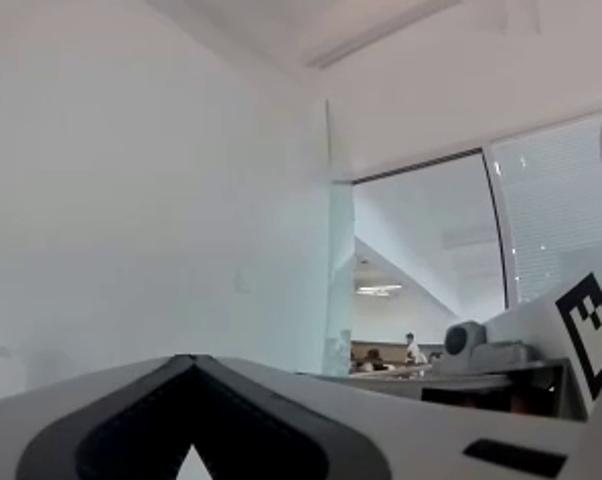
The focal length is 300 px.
From the viewpoint, point (298, 104) is farther than point (161, 335) by approximately 3 feet.
From the viewpoint, point (420, 41) is farther than point (92, 229) by approximately 4 feet.
From the viewpoint, point (337, 55) is farther than point (313, 235) by approximately 2 feet.
The camera is separated from point (211, 240) by 4 feet.
The Euclidean distance from point (92, 229) to point (313, 235) measures 4 feet.
